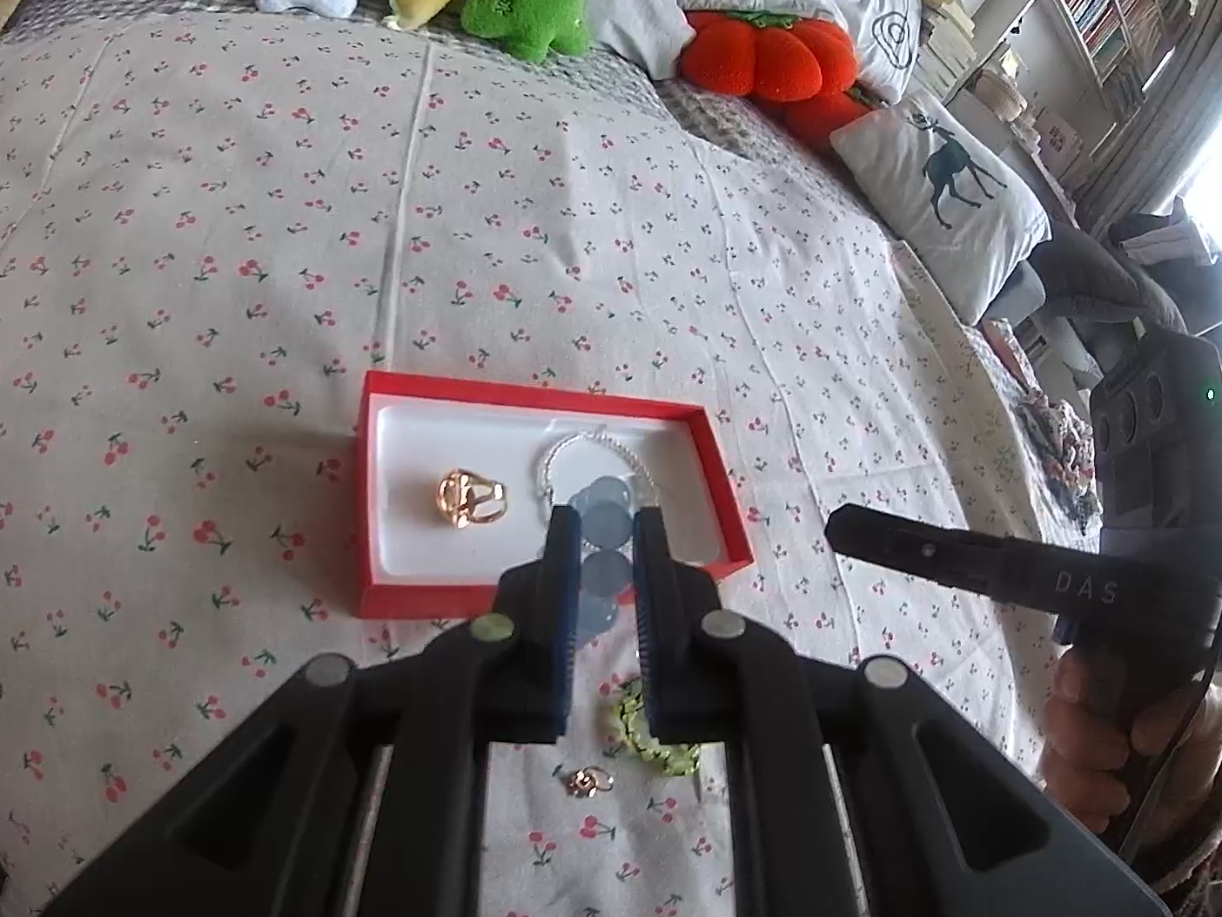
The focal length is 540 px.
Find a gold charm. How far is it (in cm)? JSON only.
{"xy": [463, 495], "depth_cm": 20.7}
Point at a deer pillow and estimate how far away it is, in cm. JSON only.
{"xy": [947, 197], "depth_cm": 71.1}
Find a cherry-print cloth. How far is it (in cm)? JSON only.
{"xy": [192, 220], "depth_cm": 24.0}
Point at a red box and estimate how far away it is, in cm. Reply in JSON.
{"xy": [381, 602], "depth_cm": 17.8}
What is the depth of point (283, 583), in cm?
18.5
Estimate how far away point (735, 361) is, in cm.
40.9
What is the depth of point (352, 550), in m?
0.211
